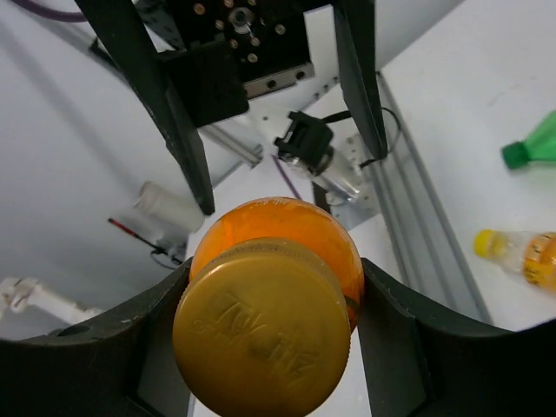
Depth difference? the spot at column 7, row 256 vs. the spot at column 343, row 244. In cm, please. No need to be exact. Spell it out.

one hundred six centimetres

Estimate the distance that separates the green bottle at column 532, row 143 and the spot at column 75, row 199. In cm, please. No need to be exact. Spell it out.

one hundred eight centimetres

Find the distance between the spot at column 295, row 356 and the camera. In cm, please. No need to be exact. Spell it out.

eight centimetres

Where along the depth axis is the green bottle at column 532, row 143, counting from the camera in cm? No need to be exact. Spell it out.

thirty-seven centimetres

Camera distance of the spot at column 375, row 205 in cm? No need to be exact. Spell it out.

fifty-four centimetres

